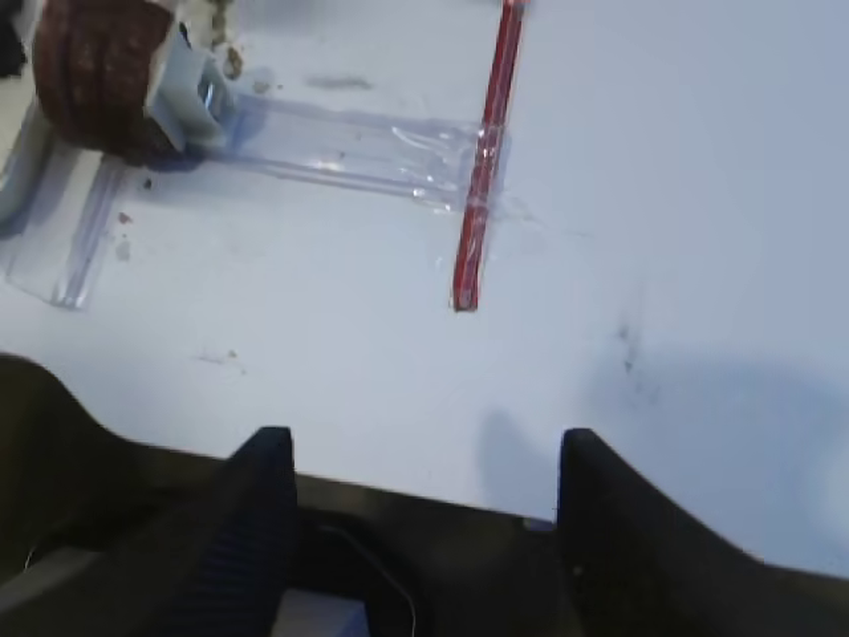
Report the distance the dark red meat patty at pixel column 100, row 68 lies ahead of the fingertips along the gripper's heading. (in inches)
Approximately 6.3 inches.

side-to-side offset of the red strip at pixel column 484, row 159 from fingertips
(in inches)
Right by 1.1 inches.

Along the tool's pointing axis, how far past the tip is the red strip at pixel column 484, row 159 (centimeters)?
Approximately 19.7 centimeters.

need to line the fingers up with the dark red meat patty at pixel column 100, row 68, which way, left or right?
Left.

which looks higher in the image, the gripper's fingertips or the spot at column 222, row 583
The gripper's fingertips.

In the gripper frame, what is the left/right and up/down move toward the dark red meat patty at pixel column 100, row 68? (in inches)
Left by 4.8 inches, up by 2.5 inches.

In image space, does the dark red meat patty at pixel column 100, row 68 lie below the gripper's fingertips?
No.

